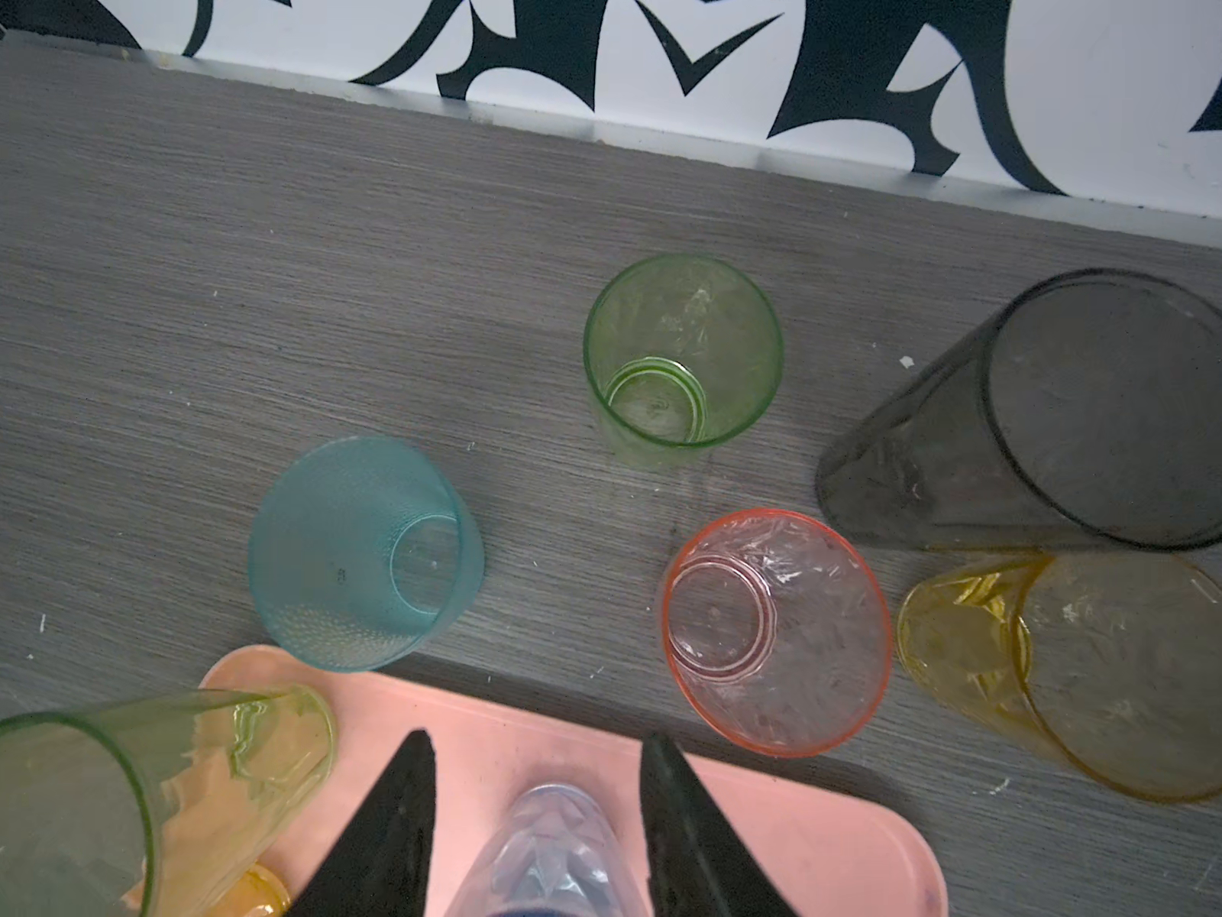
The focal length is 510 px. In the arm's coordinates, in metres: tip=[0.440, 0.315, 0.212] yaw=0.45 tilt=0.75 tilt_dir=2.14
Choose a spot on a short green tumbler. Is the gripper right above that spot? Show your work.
Short green tumbler: pixel (660, 409)
Where the gripper would land: (575, 663)
Error right in the picture ≈ 0.054 m
Error up in the picture ≈ 0.134 m
Picture right, in the arm's axes = (cos(yaw), sin(yaw)) = (cos(0.45), sin(0.45)) = (0.900, 0.435)
Picture up, in the arm's axes = (-sin(yaw), cos(yaw)) = (-0.435, 0.900)
Move = error right · picture right + error up · picture up = 0.054 · (0.900, 0.435) + 0.134 · (-0.435, 0.900) = (-0.010, 0.144) m
Goal = tip + move = (0.440, 0.315) + (-0.010, 0.144) = (0.430, 0.459) m
Length of the move = √((-0.010)² + 0.144²) = 0.144 m
Lined up (within 0.02 m)? 0.144 ≥ 0.02, so no
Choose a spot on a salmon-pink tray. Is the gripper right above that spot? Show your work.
Salmon-pink tray: pixel (843, 854)
Where the gripper would land: (575, 663)
Error right in the picture ≈ 0.129 m
Error up in the picture ≈ -0.082 m
Picture right, in the arm's axes = (cos(yaw), sin(yaw)) = (cos(0.45), sin(0.45)) = (0.900, 0.435)
Picture up, in the arm's axes = (-sin(yaw), cos(yaw)) = (-0.435, 0.900)
Move = error right · picture right + error up · picture up = 0.129 · (0.900, 0.435) + (-0.082) · (-0.435, 0.900) = (0.152, -0.018) m
Goal = tip + move = (0.440, 0.315) + (0.152, -0.018) = (0.592, 0.297) m
Length of the move = √(0.152² + (-0.018)²) = 0.153 m
Lined up (within 0.02 m)? 0.153 ≥ 0.02, so no
